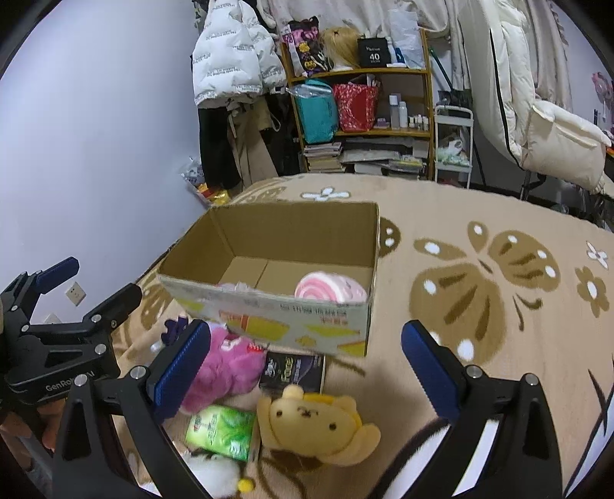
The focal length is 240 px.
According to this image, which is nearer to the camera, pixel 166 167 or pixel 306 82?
pixel 306 82

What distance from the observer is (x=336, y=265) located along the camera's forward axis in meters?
0.347

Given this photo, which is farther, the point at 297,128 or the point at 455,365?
the point at 297,128

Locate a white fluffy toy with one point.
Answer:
(210, 472)

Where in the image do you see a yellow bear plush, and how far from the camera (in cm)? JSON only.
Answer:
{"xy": [314, 422], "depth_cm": 15.7}

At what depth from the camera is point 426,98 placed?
3.111 feet

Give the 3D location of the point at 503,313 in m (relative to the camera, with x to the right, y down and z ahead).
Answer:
(0.261, 0.078, 0.224)

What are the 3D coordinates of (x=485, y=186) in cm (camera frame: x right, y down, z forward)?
(108.4, -41.1, 108.7)

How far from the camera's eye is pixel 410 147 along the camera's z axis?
3.454 feet

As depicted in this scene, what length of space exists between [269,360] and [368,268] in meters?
0.187

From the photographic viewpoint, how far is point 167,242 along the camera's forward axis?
1165mm

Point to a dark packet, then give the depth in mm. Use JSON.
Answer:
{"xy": [293, 370], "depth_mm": 222}

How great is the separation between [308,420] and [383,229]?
323mm

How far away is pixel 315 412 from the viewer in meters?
0.167

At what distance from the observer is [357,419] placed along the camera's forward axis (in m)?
0.166

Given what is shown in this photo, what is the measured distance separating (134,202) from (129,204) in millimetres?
30

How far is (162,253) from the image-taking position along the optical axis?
1.147m

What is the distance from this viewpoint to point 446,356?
0.073 m

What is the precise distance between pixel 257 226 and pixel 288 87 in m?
0.986

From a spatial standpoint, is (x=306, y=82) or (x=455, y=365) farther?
(x=306, y=82)

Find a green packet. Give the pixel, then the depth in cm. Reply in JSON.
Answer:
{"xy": [222, 430], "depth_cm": 16.8}

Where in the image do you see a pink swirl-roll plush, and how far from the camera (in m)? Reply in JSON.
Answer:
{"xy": [330, 289], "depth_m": 0.230}

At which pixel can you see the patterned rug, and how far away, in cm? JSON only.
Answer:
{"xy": [479, 276], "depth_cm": 27.7}
